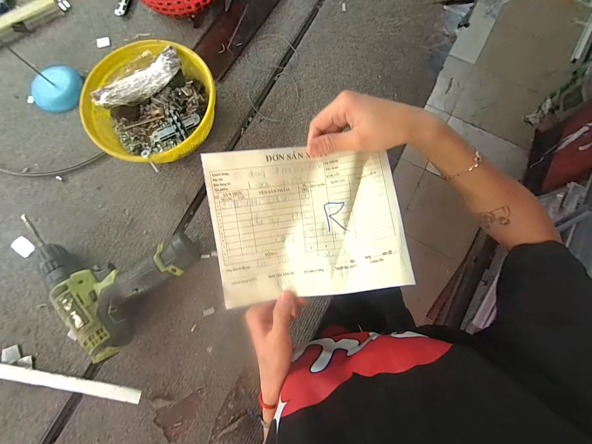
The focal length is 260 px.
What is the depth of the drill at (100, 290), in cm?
36.9
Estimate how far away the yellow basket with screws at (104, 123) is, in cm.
40.5
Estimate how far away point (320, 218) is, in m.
0.239
